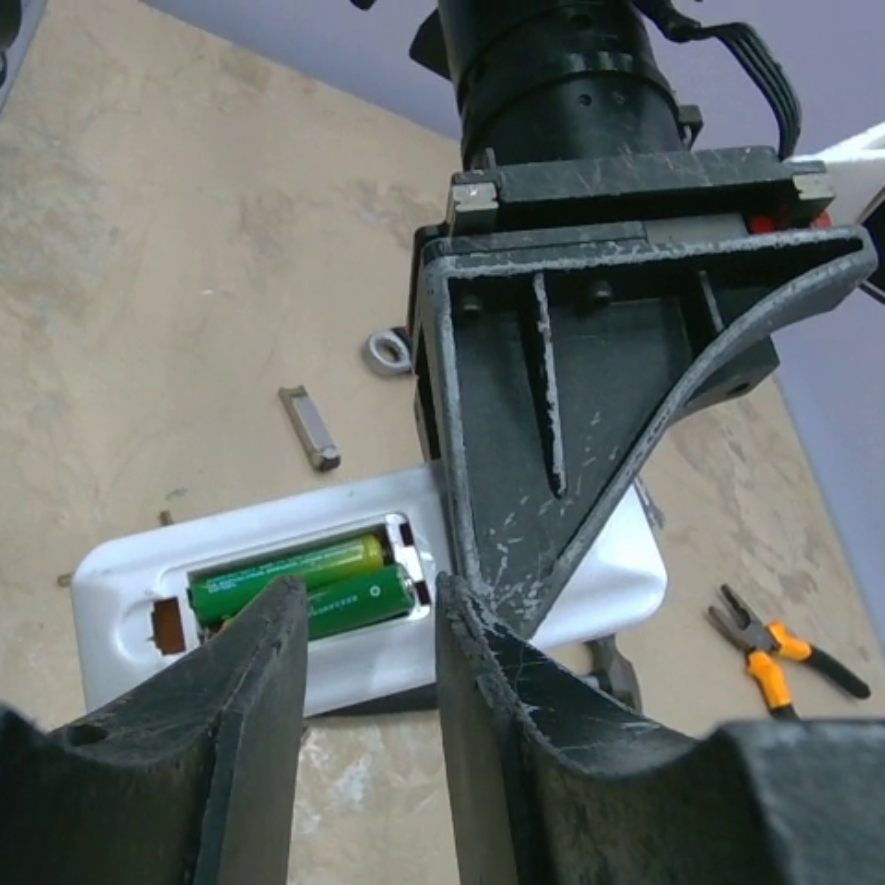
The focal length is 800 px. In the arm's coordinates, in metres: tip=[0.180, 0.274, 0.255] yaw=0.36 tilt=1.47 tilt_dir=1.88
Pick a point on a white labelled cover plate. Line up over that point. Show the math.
White labelled cover plate: pixel (369, 662)
Going straight down, the gripper lands at: (112, 837)
Offset right in the image ≈ 0.013 m
Offset up in the image ≈ 0.000 m
Image right, in the arm's axes = (cos(yaw), sin(yaw)) = (cos(0.36), sin(0.36)) = (0.936, 0.352)
Image up, in the arm's axes = (-sin(yaw), cos(yaw)) = (-0.352, 0.936)
Move = offset right * image right + offset up * image up = 0.013 * (0.936, 0.352) + 0.000 * (-0.352, 0.936) = (0.012, 0.005) m
Goal = tip + move = (0.180, 0.274) + (0.012, 0.005) = (0.192, 0.279) m
Distance to move = sqrt(0.012^2 + 0.005^2) = 0.013 m
Already lined up (within 0.02 m)? 0.013 < 0.02, so yes
